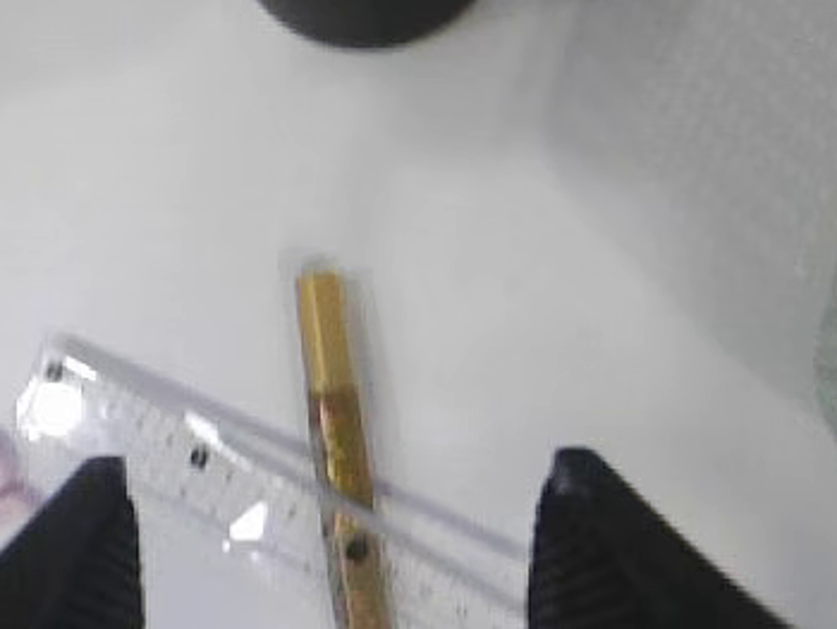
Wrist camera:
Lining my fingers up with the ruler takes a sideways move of 3.0 cm left.
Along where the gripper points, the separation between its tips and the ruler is 16.6 cm.
